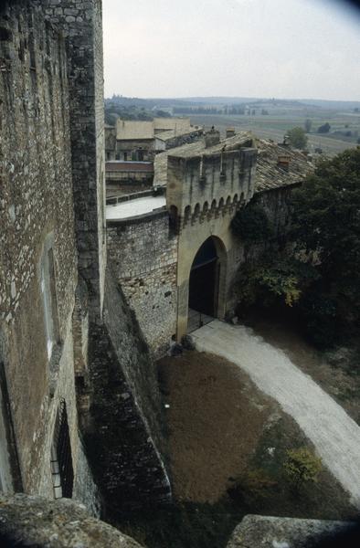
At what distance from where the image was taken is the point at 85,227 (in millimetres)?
9039

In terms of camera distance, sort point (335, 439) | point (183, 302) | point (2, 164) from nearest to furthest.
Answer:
point (2, 164) < point (335, 439) < point (183, 302)

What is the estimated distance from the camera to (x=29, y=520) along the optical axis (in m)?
2.59

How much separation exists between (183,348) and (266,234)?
5.47 m

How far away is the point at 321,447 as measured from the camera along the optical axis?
1265 centimetres

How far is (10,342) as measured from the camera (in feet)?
14.0

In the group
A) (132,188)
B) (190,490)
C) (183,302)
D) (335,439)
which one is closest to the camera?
(190,490)

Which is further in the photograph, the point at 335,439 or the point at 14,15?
the point at 335,439

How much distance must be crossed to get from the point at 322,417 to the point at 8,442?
449 inches

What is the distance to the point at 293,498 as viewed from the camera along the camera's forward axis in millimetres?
11023

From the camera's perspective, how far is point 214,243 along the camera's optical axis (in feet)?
60.4

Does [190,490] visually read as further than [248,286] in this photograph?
No

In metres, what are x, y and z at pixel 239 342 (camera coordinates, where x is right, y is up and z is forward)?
(2.25, -2.56, 17.66)

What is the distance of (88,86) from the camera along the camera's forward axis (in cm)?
818

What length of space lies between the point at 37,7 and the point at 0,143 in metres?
2.54

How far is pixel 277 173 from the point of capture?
20.5 metres

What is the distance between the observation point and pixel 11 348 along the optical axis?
4.28 meters

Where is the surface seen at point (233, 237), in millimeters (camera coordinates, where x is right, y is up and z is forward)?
(2102, 1455, 18484)

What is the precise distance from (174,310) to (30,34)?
40.0 ft

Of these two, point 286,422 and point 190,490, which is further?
point 286,422

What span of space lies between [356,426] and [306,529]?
12.2m

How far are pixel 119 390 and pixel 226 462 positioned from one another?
149 inches

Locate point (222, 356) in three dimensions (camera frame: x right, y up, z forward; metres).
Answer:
(1.49, -2.90, 16.50)
